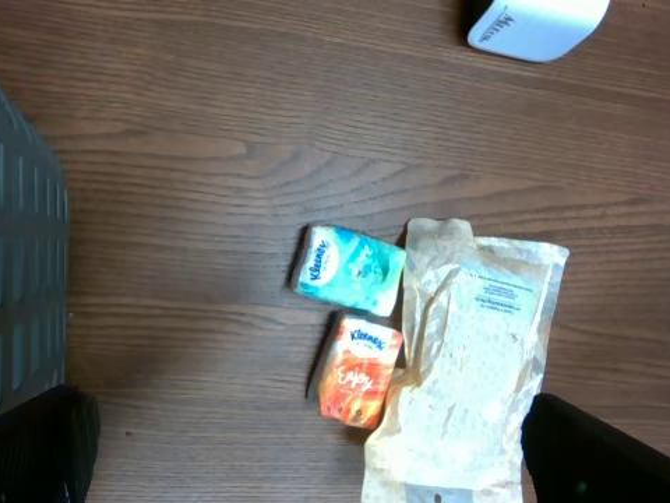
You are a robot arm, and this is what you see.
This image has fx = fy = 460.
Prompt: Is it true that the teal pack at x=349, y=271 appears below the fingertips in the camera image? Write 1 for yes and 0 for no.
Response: 0.

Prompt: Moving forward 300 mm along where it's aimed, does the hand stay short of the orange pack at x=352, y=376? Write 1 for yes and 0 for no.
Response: 0

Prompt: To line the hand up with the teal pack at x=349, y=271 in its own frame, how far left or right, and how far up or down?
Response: The gripper should go 31 mm to the right and 84 mm down.

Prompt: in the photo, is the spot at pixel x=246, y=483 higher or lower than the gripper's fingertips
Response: The spot at pixel x=246, y=483 is lower in the photo.

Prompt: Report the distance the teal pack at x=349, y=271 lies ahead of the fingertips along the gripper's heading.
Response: 218 mm.

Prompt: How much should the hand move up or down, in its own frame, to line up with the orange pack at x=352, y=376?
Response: Go 155 mm down.

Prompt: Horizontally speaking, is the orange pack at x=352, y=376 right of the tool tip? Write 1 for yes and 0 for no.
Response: 1

